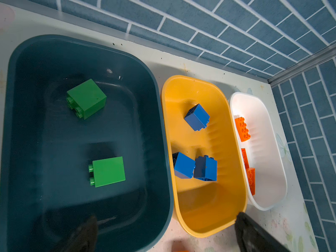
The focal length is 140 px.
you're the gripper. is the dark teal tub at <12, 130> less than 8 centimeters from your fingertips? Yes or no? No.
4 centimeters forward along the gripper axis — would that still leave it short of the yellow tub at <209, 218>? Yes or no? Yes.
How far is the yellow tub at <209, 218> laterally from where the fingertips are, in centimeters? Right 7.9 centimeters.
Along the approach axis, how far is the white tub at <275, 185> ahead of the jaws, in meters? ~0.196 meters.
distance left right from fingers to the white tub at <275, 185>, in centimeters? Right 27.3 centimeters.
